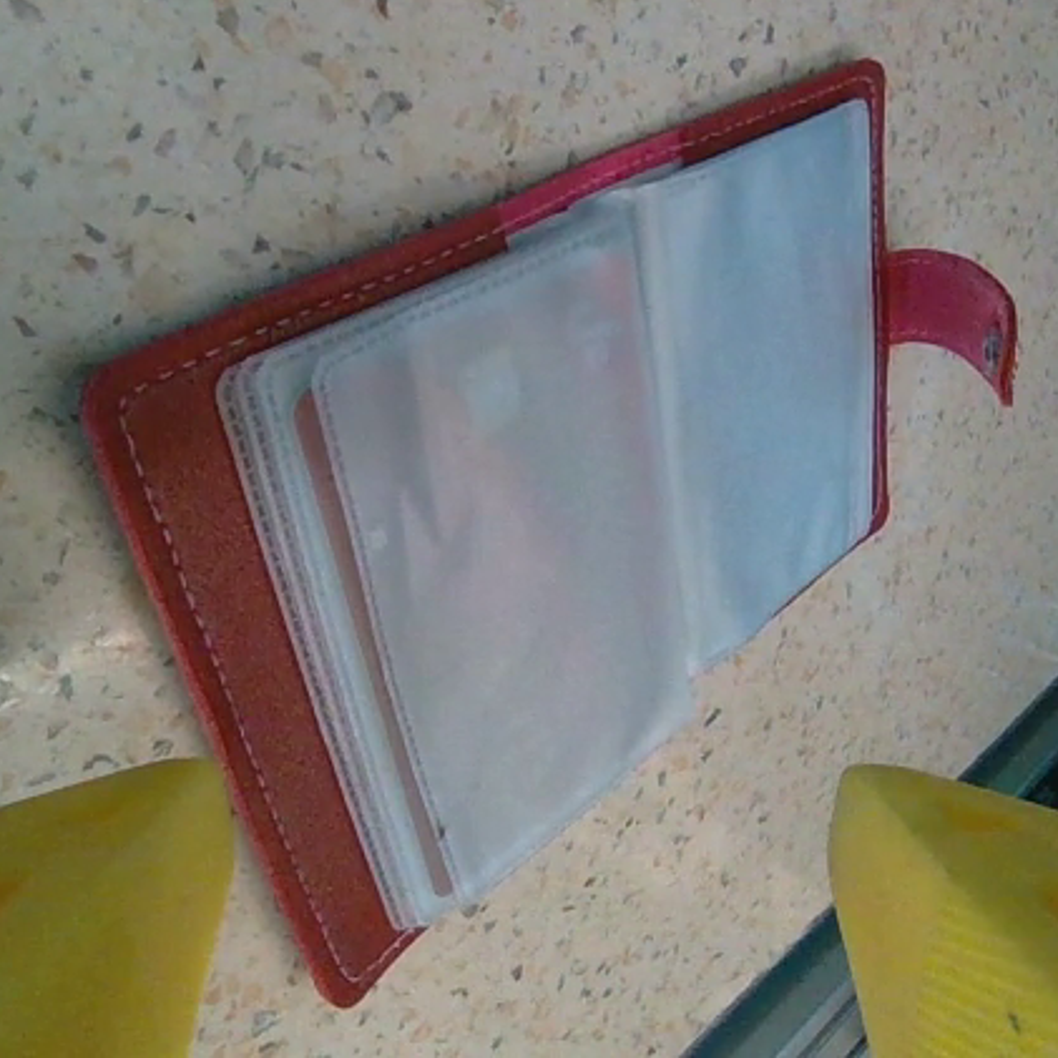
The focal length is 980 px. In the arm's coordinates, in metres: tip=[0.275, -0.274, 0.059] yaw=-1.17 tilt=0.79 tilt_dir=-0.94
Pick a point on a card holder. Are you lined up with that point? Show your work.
Card holder: at (456, 498)
Spot straight below the gripper: (301, 659)
Gap right in the picture ≈ 0.022 m
Gap up in the picture ≈ 0.017 m
Picture right, in the arm's axes = (cos(yaw), sin(yaw)) = (cos(-1.17), sin(-1.17)) = (0.390, -0.921)
Picture up, in the arm's axes = (-sin(yaw), cos(yaw)) = (0.921, 0.390)
Move = gap right × picture right + gap up × picture up = 0.022 × (0.390, -0.921) + 0.017 × (0.921, 0.390) = (0.024, -0.014) m
Target = tip + move = (0.275, -0.274) + (0.024, -0.014) = (0.299, -0.288) m
Distance to move = √(0.024² + (-0.014)²) = 0.028 m
Lined up (within 0.02 m)? 0.028 ≥ 0.02, so no
